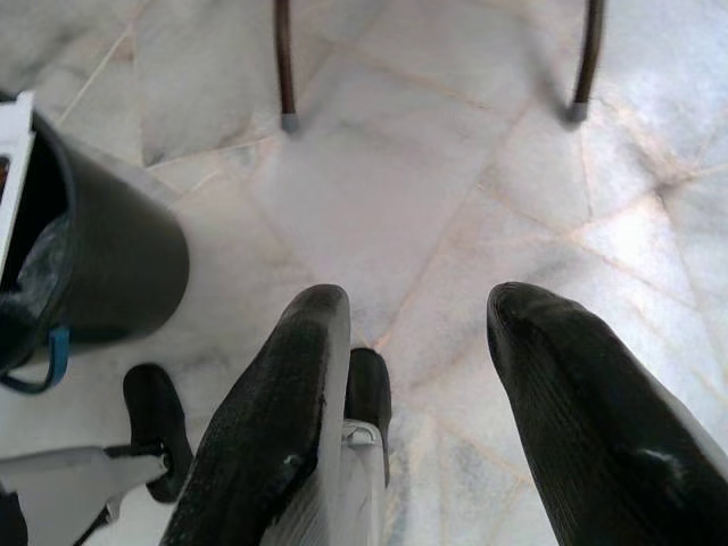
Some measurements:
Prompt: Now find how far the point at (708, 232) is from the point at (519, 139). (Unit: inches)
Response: 11.5 in.

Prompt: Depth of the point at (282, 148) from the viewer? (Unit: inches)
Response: 27.9 in.

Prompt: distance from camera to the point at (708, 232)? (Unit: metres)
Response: 0.636 m.

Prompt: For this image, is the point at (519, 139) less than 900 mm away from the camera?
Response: Yep.

